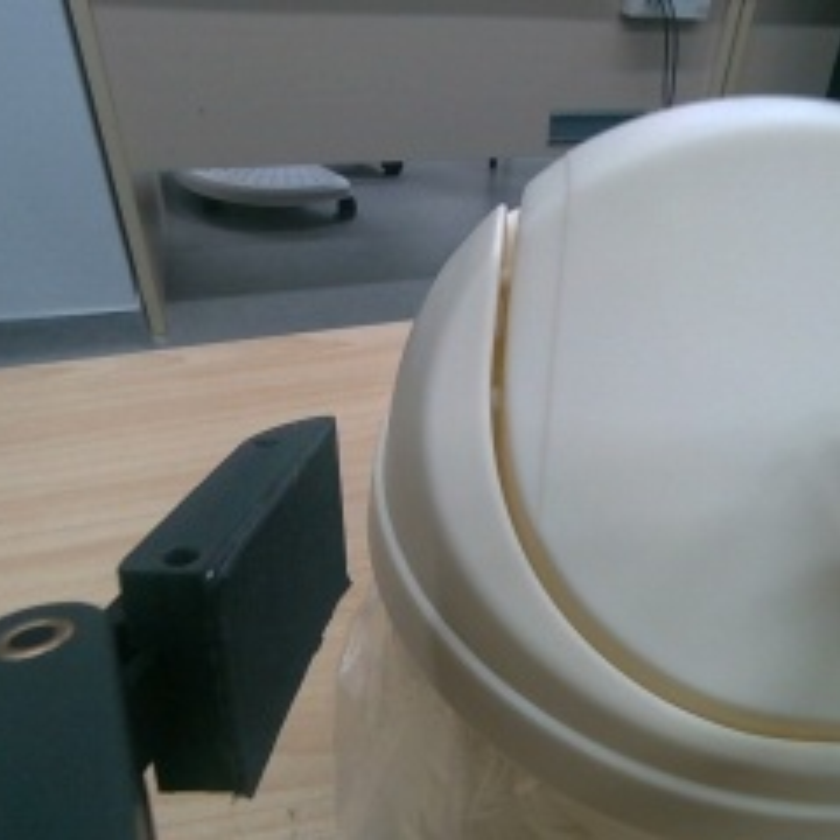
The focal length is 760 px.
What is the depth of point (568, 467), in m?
0.108
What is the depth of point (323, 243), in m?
1.720
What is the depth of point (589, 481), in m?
0.107
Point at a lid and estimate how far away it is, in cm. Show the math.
Pixel: (789, 274)
Edge pixels: (779, 738), (809, 101)
Apparent size = sqrt((809 - 779)^2 + (738 - 101)^2) = 638 px
Actual size: about 9.1 cm
Depth = focal length * actual size / apparent size = 760 * 9.1 / 638 = 10.8 cm
